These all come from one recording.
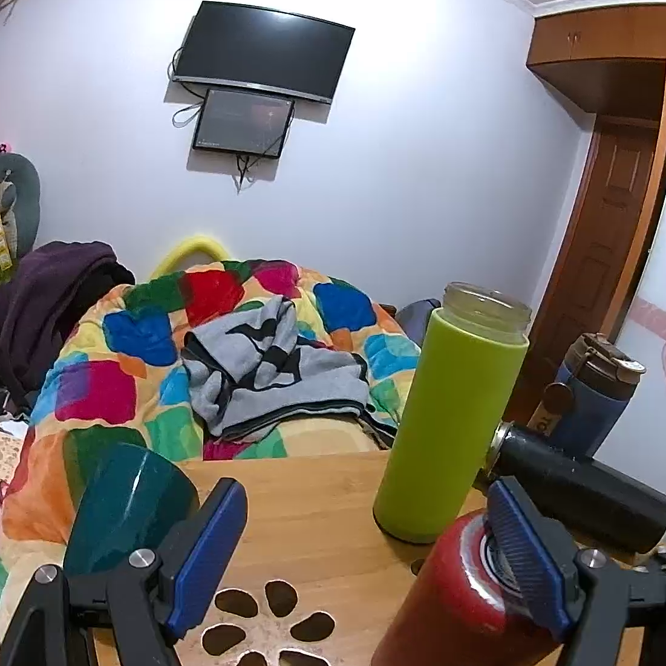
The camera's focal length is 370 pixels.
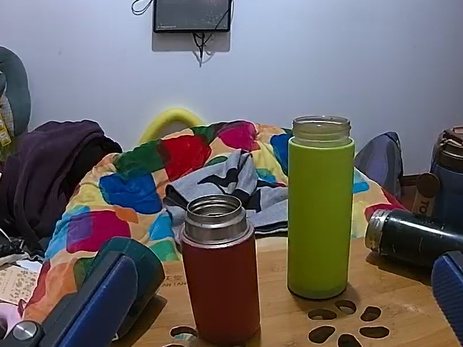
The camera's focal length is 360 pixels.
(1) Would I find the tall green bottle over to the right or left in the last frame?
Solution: right
